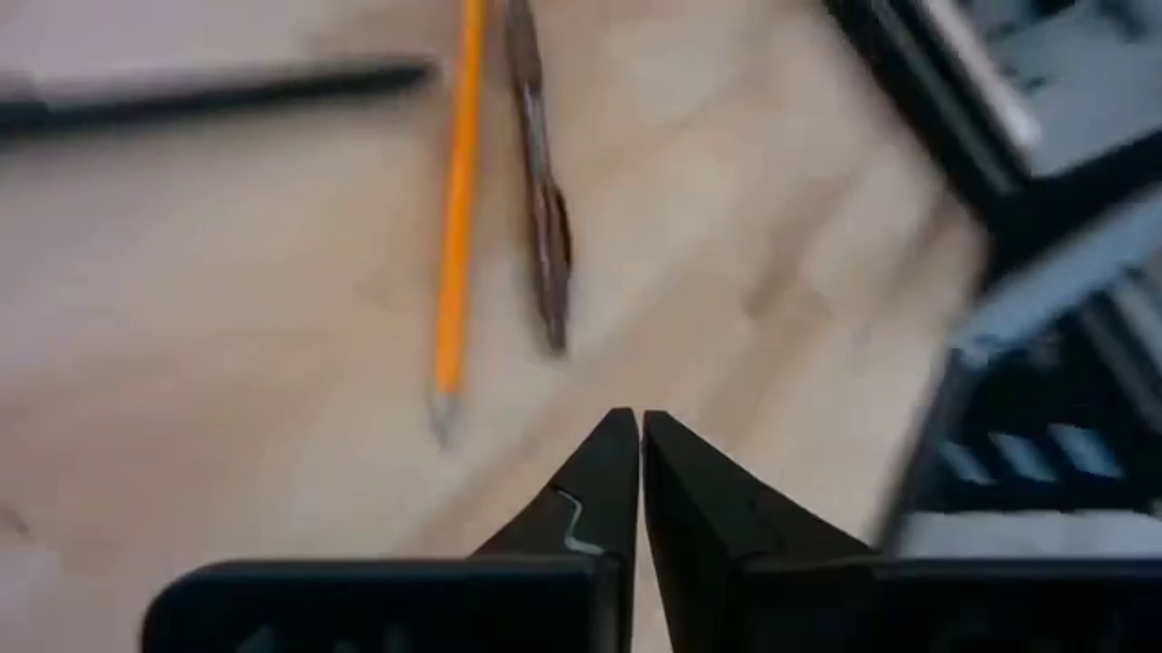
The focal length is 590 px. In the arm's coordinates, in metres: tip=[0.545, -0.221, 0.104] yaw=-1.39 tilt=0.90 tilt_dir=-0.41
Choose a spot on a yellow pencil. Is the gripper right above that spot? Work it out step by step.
Yellow pencil: pixel (462, 178)
Going straight down, the gripper lands at: (477, 473)
Error right in the picture ≈ -0.014 m
Error up in the picture ≈ 0.092 m
Picture right, in the arm's axes = (cos(yaw), sin(yaw)) = (cos(-1.39), sin(-1.39)) = (0.180, -0.984)
Picture up, in the arm's axes = (-sin(yaw), cos(yaw)) = (0.984, 0.180)
Move = error right * picture right + error up * picture up = -0.014 * (0.180, -0.984) + 0.092 * (0.984, 0.180) = (0.088, 0.030) m
Target = tip + move = (0.545, -0.221) + (0.088, 0.030) = (0.633, -0.191) m
Length of the move = sqrt(0.088^2 + 0.030^2) = 0.093 m
Lined up (within 0.02 m)? 0.093 >= 0.02, so no
